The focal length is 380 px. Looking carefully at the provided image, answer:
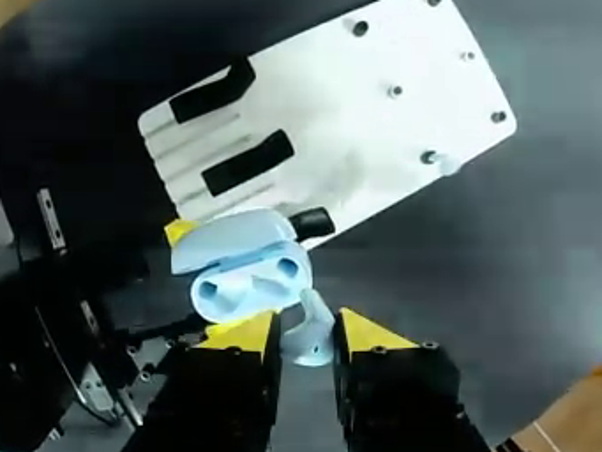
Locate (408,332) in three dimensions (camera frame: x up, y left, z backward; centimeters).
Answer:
(-9.8, -9.4, -31.7)

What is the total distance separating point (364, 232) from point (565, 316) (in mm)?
259

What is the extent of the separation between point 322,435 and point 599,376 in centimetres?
163.4

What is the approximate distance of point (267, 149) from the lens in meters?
0.26

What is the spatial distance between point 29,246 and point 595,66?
0.63m

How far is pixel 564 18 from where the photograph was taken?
290 millimetres

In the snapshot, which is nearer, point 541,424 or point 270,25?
point 270,25

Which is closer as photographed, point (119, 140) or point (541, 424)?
point (119, 140)

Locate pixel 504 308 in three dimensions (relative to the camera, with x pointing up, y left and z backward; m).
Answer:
(-0.085, -0.195, -0.321)

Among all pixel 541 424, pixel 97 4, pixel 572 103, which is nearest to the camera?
pixel 97 4

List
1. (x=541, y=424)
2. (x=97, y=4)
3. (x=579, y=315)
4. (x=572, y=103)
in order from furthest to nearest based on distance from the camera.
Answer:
(x=541, y=424) > (x=579, y=315) > (x=572, y=103) > (x=97, y=4)

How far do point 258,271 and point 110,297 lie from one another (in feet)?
0.73

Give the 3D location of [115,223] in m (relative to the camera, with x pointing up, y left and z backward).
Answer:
(-0.001, 0.158, -0.293)

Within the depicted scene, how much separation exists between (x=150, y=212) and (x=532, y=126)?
356 mm

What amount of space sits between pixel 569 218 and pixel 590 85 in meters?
0.15

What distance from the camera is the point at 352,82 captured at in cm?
28.3

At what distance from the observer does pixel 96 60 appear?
0.28m

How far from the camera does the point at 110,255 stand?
294mm

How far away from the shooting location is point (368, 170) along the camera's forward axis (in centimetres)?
29.2

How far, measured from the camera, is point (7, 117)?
27.6cm

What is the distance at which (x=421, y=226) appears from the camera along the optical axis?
305 millimetres

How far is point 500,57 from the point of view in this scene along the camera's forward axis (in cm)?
29.2

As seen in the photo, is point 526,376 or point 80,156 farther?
point 526,376
